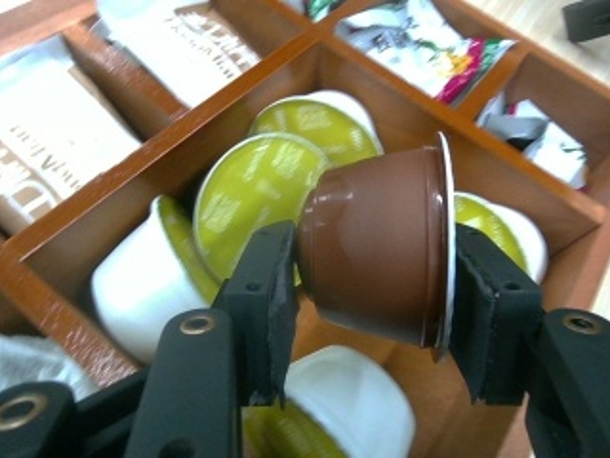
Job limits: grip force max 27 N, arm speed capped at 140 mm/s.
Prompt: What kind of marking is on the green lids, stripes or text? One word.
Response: text

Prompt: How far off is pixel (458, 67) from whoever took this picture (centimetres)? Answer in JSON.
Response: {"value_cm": 17}

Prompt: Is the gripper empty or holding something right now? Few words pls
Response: holding a capsule

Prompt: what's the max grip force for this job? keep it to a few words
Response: 27 N

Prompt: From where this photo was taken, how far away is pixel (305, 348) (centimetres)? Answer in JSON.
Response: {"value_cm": 15}

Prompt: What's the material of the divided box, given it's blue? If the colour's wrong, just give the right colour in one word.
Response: Brown

